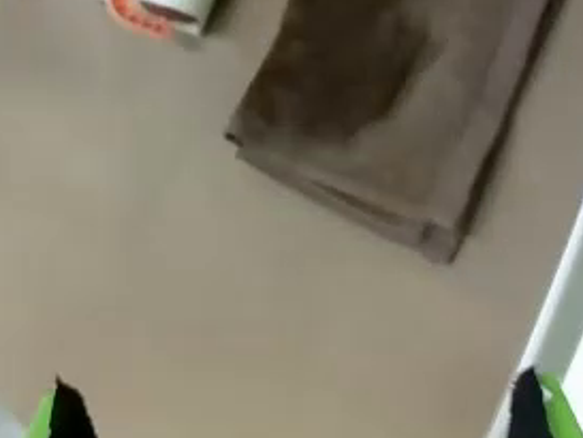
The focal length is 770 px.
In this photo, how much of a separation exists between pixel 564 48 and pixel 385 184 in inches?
4.55

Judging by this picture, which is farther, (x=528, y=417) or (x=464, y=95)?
(x=464, y=95)

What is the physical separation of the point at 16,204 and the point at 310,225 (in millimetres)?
294

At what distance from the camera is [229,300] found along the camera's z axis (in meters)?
0.471

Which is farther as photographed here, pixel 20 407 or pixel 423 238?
pixel 20 407

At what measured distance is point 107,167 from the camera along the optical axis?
0.554 metres

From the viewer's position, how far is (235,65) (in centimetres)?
49.5

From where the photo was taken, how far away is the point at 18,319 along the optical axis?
594mm

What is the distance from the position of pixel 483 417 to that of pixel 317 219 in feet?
0.481

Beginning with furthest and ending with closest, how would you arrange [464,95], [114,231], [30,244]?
[30,244]
[114,231]
[464,95]

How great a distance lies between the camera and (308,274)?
44.0cm

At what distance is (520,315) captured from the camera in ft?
1.200

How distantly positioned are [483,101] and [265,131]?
5.48 inches

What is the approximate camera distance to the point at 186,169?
0.508 m

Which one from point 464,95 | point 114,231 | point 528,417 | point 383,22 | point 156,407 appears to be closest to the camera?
point 528,417

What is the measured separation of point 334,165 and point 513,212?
10.4cm

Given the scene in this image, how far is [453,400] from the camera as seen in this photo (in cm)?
37.9

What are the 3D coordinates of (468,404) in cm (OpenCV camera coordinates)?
(8.8, 9.3, 37.4)

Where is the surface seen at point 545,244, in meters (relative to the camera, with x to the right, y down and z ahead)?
(0.122, 0.013, 0.363)

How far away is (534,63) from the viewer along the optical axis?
378mm

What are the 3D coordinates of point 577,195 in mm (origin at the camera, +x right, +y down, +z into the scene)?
(137, -10, 356)

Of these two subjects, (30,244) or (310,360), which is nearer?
(310,360)

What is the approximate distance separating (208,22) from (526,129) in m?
0.240
